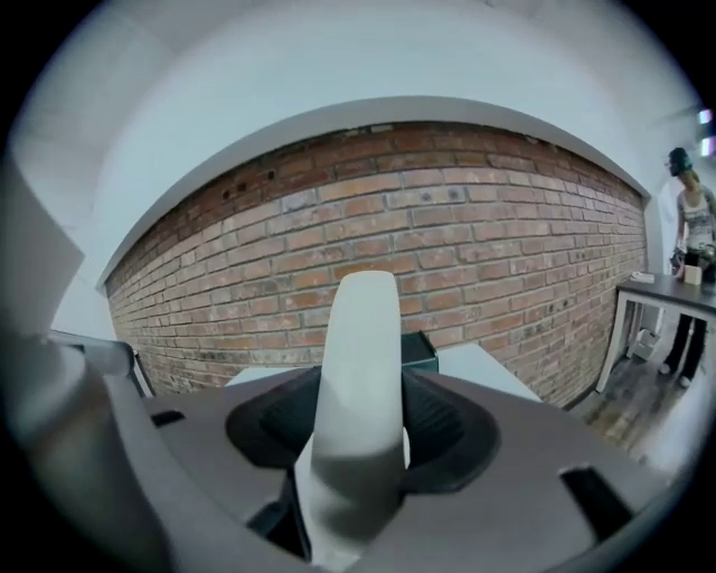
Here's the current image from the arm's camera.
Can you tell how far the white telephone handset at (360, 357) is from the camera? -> around 0.088 m
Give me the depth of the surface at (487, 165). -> around 0.399 m
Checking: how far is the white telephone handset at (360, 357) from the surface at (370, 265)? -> around 0.393 m
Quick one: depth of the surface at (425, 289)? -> around 0.466 m
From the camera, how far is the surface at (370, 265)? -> around 0.467 m
